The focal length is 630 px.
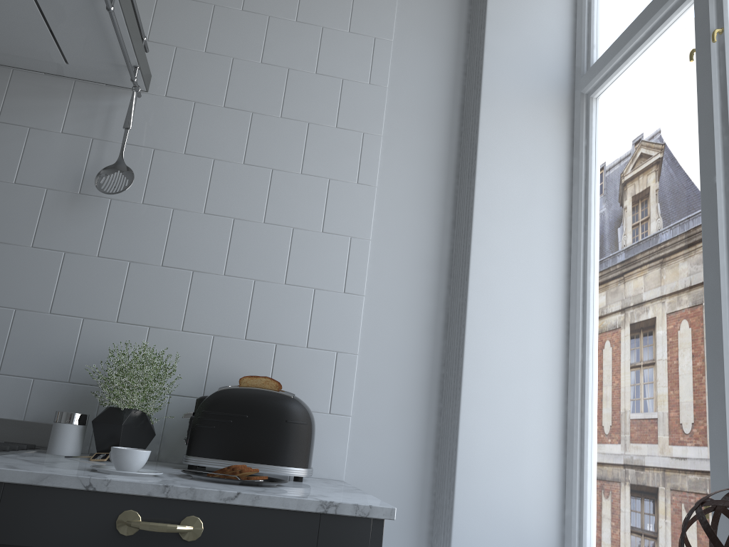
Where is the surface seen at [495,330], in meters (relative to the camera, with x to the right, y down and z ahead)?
(0.36, 0.16, 1.73)

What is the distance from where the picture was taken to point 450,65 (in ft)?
6.62

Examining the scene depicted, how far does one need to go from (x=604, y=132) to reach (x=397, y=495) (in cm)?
117

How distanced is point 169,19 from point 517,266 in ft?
4.13

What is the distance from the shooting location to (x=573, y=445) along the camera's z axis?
65.0 inches

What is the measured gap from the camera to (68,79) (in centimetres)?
179

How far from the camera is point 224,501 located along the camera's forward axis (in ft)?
3.33

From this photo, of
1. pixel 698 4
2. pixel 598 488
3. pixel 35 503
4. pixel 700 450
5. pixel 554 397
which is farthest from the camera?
pixel 554 397

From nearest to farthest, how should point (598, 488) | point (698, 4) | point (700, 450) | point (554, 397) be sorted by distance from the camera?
point (700, 450) < point (698, 4) < point (598, 488) < point (554, 397)

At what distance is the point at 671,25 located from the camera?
1.56 m

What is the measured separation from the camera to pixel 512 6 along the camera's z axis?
2.01 meters

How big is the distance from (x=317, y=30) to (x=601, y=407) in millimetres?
1378

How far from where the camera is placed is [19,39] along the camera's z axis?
162cm

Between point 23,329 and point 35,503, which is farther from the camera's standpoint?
point 23,329

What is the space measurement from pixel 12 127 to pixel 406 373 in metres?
1.28

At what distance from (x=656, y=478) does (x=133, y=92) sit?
1600 millimetres

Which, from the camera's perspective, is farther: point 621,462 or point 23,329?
point 23,329

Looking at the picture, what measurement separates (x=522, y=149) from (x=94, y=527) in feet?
4.87

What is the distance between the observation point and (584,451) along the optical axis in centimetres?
163

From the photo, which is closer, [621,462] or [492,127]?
[621,462]

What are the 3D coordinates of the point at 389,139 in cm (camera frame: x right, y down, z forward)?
(7, -41, 192)

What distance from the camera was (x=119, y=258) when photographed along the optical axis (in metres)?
1.69

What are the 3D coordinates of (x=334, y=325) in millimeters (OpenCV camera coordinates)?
(-82, 145, 1747)
